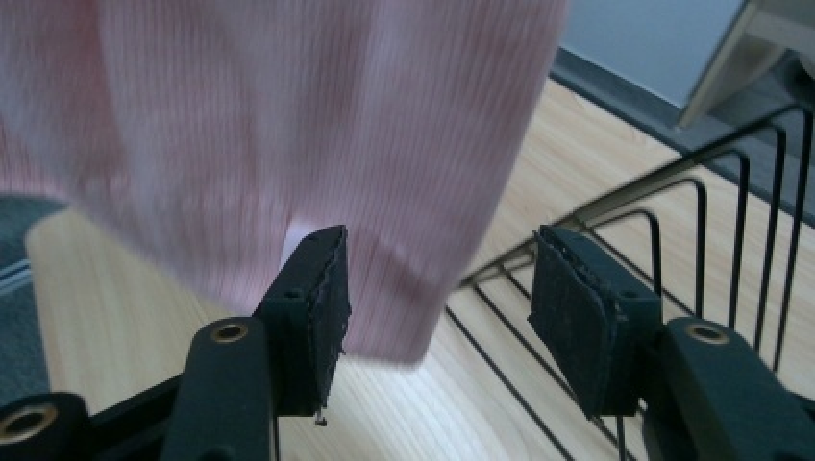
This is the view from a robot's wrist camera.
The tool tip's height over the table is 21.7 cm.
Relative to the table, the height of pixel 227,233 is 18.4 cm.
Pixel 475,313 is 0.0 cm above the table.
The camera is 30.9 cm above the table.
